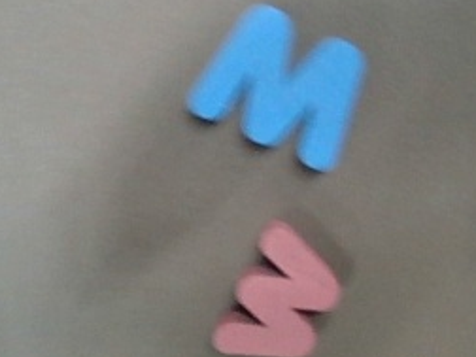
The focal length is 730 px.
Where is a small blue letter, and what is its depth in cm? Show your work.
Position in the image: (316, 97)
Edges: (216, 53), (352, 115)
Size in pixels = sqrt((352 - 216)^2 + (115 - 53)^2) = 149 px
True size ≈ 3.6 cm
Depth = focal length * true size / size in pixels = 730 * 3.6 / 149 = 17.6 cm
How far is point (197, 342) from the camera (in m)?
0.191
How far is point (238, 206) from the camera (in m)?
0.186
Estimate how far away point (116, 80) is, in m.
0.182
